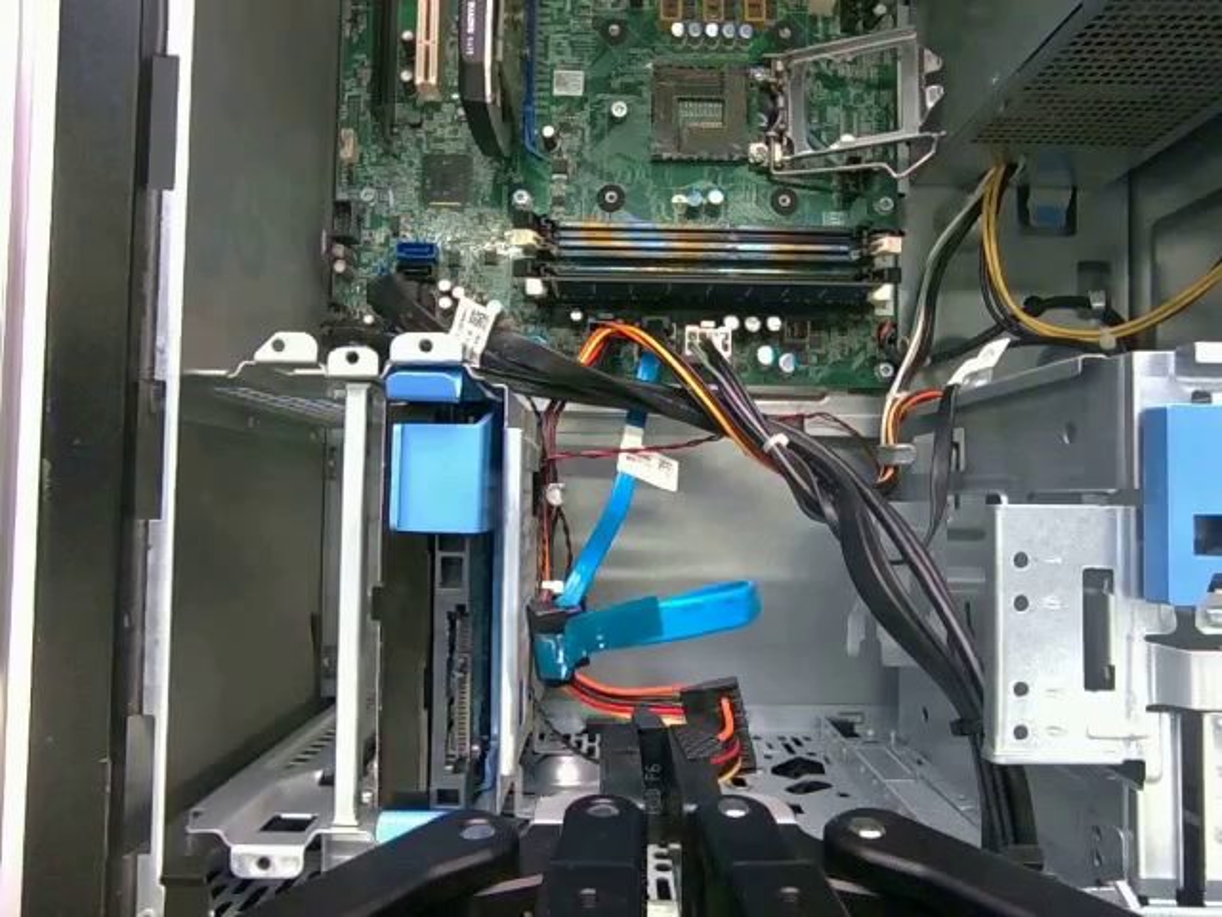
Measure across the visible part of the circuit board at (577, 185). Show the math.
Physical size ≈ 24.2 cm
Edge pixels: (339, 177), (898, 197)
Size in the image = √((898 - 339)² + (197 - 177)²) = 559 px
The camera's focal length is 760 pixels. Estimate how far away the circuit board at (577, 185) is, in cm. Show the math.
Distance from the camera = focal length × physical size / size in the image = 760 × 24.2 / 559 = 32.9 cm
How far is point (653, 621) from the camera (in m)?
0.211
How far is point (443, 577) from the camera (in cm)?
18.8
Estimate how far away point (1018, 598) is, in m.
0.176
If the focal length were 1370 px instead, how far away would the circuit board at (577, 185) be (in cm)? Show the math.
Distance from the camera = focal length × physical size / size in the image = 1370 × 24.2 / 559 = 59.3 cm
